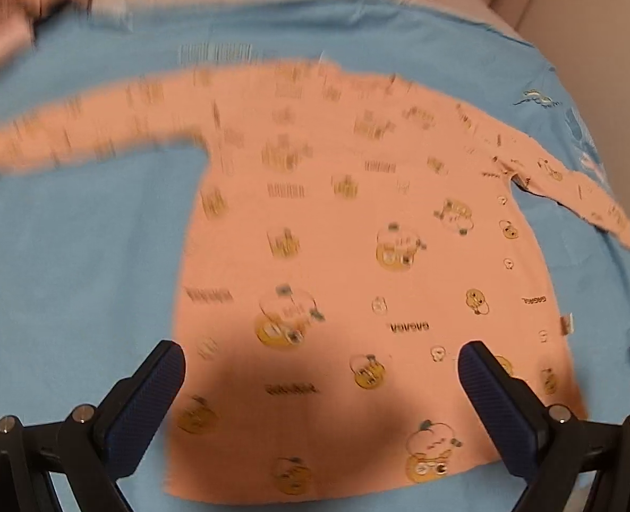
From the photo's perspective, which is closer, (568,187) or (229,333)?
(229,333)

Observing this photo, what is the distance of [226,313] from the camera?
0.717ft

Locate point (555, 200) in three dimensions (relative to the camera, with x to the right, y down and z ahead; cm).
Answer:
(34.1, -7.8, 36.6)

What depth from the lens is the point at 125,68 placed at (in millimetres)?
340

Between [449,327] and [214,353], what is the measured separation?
7.01 inches

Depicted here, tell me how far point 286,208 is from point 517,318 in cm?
22.9

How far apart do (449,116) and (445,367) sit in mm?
336

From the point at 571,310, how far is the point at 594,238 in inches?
6.67

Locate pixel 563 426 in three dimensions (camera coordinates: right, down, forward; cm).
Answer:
(5.8, 4.1, 5.2)

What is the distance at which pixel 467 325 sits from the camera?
0.797ft

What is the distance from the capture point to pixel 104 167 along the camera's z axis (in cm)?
26.5

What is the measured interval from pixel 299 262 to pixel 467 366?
166mm

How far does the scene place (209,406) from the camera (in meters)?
0.19

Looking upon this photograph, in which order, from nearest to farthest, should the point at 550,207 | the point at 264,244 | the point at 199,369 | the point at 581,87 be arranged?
the point at 199,369
the point at 264,244
the point at 550,207
the point at 581,87

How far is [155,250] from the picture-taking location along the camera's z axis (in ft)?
0.78

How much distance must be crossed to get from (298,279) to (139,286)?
12.2cm

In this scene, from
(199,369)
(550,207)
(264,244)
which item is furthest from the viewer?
(550,207)

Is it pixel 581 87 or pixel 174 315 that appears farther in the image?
pixel 581 87

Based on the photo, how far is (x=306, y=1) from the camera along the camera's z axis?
0.40 meters

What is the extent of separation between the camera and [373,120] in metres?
0.36

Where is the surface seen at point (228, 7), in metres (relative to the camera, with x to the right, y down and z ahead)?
(-0.136, -0.376, 0.378)

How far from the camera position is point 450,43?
0.44 m

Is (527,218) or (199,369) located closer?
(199,369)
